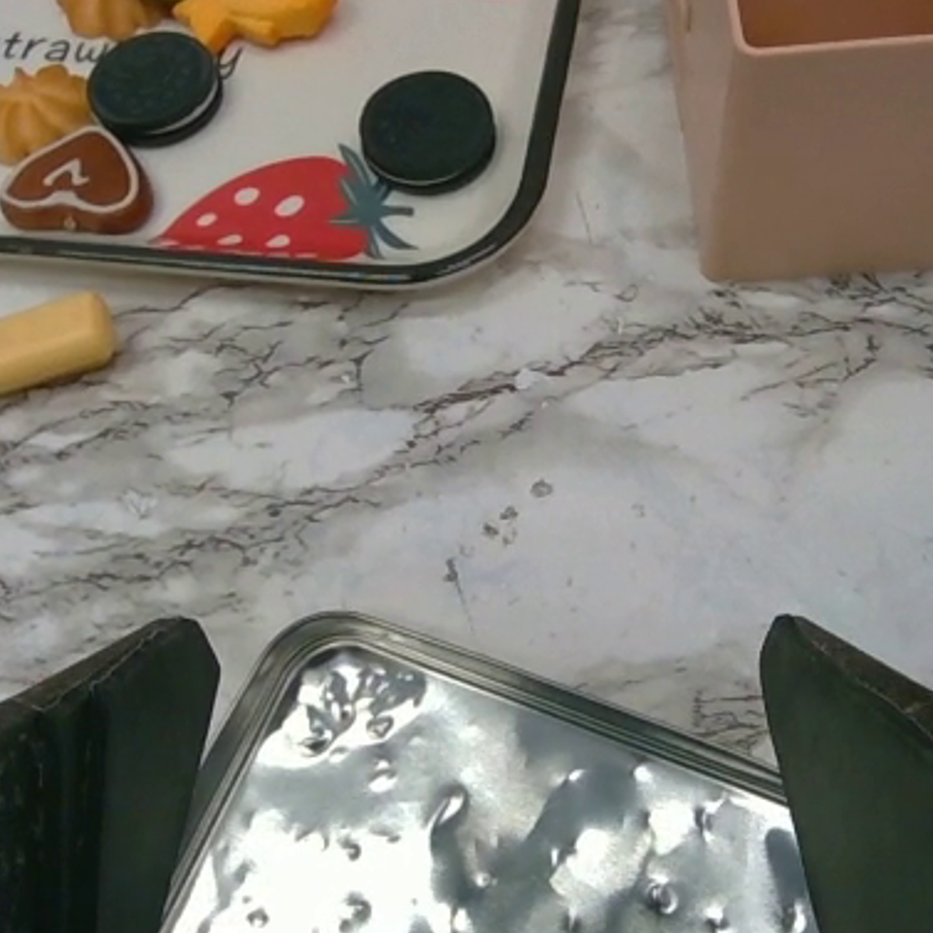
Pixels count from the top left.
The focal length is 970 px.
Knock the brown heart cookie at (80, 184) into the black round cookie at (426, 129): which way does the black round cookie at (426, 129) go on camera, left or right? Right
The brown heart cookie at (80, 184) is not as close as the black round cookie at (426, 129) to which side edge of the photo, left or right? Right
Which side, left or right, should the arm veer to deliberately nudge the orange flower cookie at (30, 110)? Left
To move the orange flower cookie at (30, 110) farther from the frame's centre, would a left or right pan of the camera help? Right
